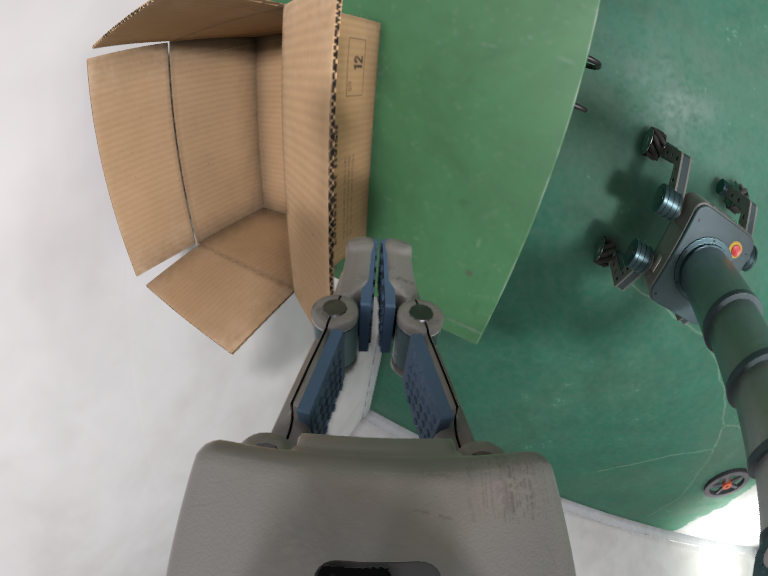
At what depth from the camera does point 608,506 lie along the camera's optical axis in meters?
1.793

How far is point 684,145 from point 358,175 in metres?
1.161

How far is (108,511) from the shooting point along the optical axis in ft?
1.349

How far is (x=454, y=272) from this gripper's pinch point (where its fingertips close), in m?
0.275

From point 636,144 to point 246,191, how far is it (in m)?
1.175

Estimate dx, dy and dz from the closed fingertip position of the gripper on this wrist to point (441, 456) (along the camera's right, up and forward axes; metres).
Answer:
(0.014, -0.036, -0.080)

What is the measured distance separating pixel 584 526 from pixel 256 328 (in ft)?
9.702

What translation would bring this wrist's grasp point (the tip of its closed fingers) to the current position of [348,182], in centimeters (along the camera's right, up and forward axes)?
(-3.6, 11.2, 20.7)

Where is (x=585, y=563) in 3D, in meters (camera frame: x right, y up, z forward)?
(1.551, -2.121, 1.530)

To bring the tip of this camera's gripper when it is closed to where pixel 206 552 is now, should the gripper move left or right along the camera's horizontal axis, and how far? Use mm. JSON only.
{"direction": "left", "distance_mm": 25}

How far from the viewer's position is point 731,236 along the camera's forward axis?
485 mm

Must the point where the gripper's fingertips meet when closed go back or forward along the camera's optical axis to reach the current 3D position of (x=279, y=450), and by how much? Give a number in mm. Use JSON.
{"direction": "back", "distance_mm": 83}

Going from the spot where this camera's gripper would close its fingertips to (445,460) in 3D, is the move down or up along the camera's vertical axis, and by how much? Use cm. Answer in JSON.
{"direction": "down", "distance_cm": 3.5}

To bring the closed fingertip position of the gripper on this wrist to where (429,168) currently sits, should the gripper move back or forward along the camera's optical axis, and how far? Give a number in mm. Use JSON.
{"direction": "forward", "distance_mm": 204}

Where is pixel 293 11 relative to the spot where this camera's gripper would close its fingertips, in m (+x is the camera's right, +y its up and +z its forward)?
(-0.057, 0.179, 0.019)

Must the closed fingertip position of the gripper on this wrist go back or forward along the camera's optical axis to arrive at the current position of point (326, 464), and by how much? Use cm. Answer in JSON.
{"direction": "back", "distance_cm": 8.6}

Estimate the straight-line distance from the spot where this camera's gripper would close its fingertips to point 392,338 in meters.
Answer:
0.026

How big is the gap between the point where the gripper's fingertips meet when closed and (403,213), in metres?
0.267

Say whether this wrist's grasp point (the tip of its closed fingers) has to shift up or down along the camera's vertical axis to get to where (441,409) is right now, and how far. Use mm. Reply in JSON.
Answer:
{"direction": "down", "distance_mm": 34}

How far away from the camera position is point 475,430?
6.601 feet
